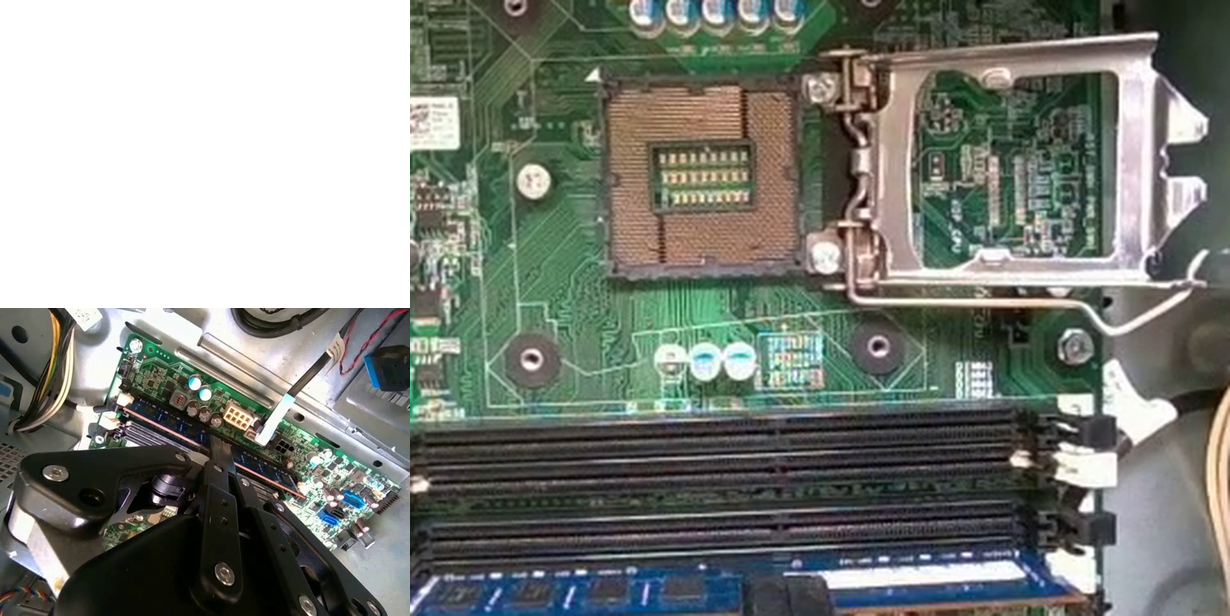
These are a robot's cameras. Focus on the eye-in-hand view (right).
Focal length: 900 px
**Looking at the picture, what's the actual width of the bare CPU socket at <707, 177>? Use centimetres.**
Around 4.0 centimetres, I'd say.

